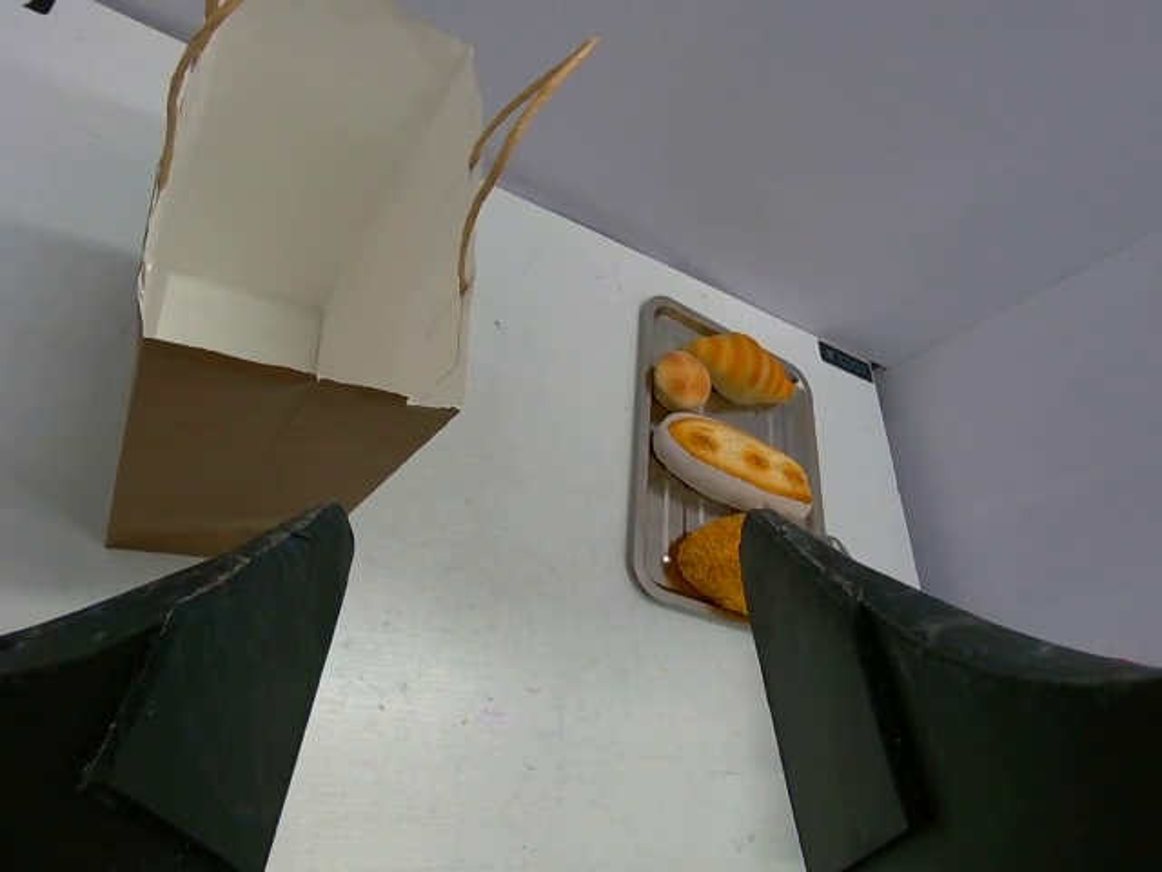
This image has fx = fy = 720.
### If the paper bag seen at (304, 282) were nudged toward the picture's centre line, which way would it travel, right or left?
right

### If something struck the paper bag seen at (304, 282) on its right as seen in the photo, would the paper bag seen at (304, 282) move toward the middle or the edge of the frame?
the edge

